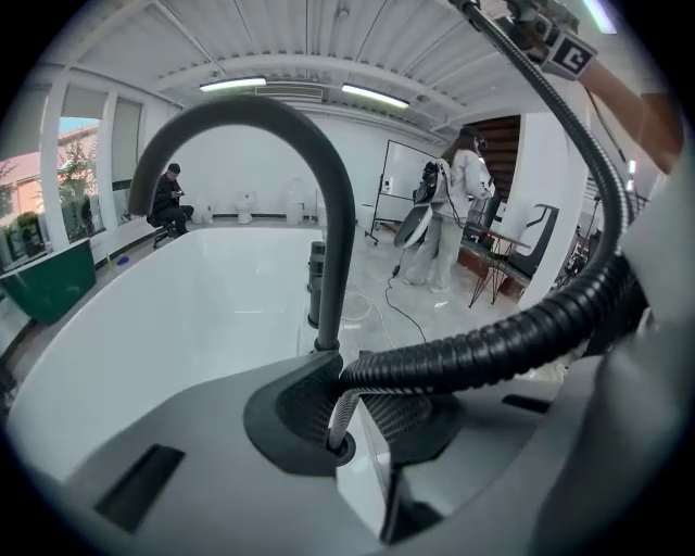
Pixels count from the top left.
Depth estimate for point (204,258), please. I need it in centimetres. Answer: 74.0
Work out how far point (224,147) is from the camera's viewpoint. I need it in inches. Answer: 102.2
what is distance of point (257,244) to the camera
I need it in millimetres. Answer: 837
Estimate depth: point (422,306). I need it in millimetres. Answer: 1392
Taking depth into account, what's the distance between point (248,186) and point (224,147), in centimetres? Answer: 111.7
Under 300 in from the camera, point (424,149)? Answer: Yes
